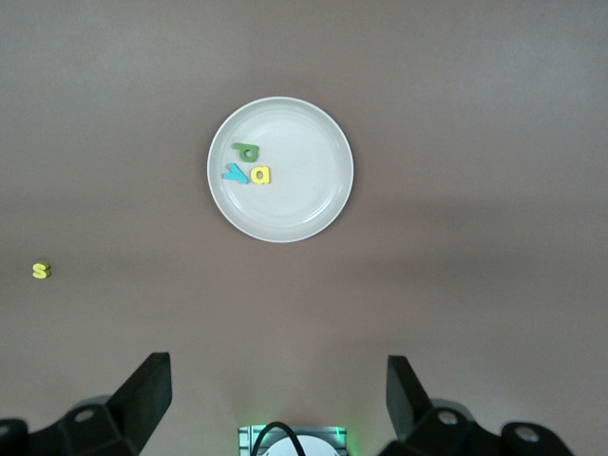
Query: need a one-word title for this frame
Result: Letters
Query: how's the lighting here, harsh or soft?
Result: soft and fairly dim
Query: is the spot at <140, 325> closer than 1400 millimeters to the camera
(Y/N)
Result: Y.
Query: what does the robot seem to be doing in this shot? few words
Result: putting toy letters on a plate
